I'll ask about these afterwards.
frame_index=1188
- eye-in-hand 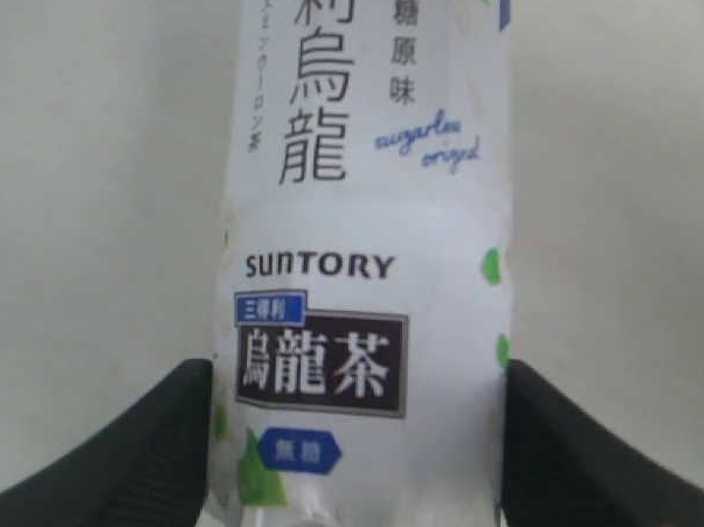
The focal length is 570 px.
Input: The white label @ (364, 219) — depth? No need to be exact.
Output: About 9 cm.
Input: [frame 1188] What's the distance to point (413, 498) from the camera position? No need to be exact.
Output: About 9 cm.
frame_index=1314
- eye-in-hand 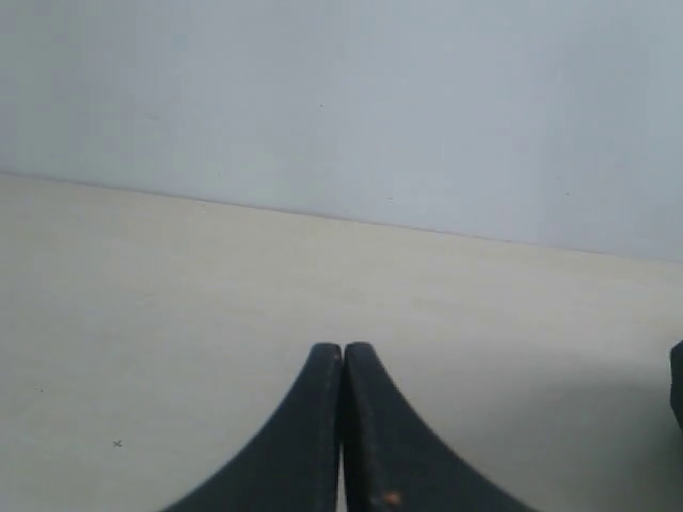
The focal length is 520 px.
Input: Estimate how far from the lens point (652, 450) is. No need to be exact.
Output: About 46 cm.
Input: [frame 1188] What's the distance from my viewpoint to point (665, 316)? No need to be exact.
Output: About 16 cm.
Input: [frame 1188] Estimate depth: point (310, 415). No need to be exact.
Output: About 9 cm.
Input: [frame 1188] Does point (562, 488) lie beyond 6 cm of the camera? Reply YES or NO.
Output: YES.
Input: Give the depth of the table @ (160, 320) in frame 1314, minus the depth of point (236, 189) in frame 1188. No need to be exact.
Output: 47 cm.
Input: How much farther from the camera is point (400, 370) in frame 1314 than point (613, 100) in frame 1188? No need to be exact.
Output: 35 cm.
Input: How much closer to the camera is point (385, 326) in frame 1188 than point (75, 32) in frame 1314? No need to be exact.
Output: 57 cm.
